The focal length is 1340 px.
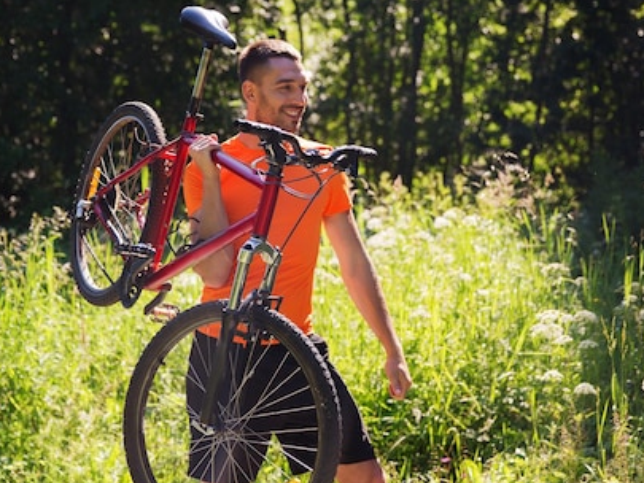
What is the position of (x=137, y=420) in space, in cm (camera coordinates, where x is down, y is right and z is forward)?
(57, -58, 426)

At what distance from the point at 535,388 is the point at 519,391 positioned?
0.09 m

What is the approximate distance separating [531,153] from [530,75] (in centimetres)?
140

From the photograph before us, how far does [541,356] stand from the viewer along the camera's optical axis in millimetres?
6601

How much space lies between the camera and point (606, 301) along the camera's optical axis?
7227 mm

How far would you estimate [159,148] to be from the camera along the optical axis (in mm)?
4699

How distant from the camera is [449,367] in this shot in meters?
6.56

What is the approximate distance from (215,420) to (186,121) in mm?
1081

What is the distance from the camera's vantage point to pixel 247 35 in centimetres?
1659

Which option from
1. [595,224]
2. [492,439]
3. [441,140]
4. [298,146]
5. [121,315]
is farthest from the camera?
[441,140]

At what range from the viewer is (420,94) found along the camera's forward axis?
820 inches

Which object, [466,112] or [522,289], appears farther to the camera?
[466,112]

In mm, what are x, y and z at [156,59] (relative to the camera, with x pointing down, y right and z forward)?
(-2105, -1912, 15467)

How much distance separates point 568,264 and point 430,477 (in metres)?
2.24

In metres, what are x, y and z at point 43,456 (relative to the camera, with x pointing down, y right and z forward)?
(1.09, -1.41, 6.81)

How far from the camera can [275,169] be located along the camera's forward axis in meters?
4.02

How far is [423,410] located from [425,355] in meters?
0.32

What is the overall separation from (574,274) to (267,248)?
4.90m

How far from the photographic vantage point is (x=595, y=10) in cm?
1597

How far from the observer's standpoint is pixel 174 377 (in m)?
7.09

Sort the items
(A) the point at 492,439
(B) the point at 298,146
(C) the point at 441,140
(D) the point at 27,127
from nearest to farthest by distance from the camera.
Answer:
(B) the point at 298,146
(A) the point at 492,439
(D) the point at 27,127
(C) the point at 441,140

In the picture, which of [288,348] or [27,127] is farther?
[27,127]

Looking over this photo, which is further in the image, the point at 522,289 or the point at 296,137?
the point at 522,289
